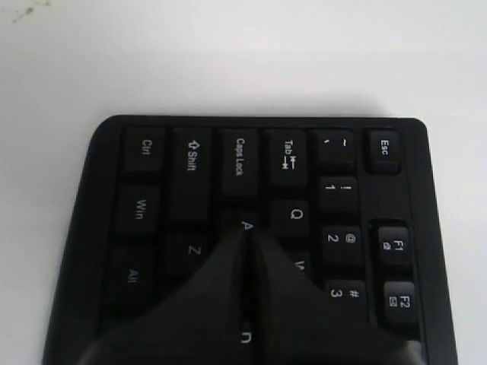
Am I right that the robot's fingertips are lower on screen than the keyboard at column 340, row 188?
yes
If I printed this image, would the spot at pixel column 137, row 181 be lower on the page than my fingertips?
no
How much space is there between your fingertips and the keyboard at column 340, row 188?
0.051 meters
